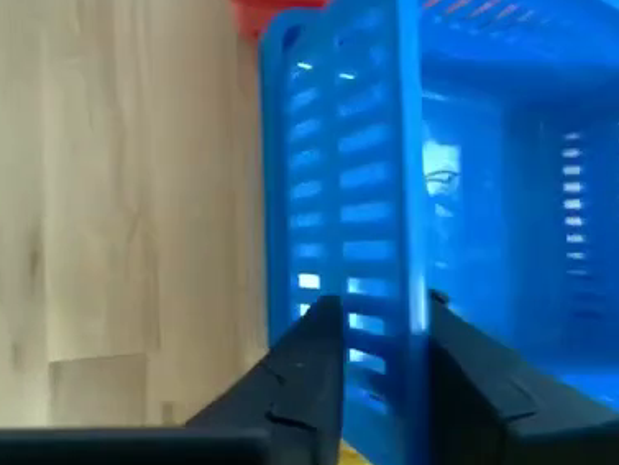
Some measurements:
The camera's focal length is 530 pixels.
**What's the depth of the top blue basket at (532,209) in this frame? Don't use digits.**
Twenty-three centimetres

**Need to know if the point at (137,143) is further from the camera than the point at (406,184). Yes or no?**
Yes

**The point at (41,217) is how far from the camera? Don't use digits.**
Twenty-two centimetres

**In this picture, how far from the camera is the point at (503,36)? Don't use digits.**
Seventeen centimetres

**depth from camera for the point at (302,119)
Don't use digits.**
Thirteen centimetres

**Is the point at (490,184) nearer than 10 centimetres to the camera or not? Yes or no?**
No

**From the camera, how far is the point at (311,119)? Don't use digits.**
Thirteen centimetres

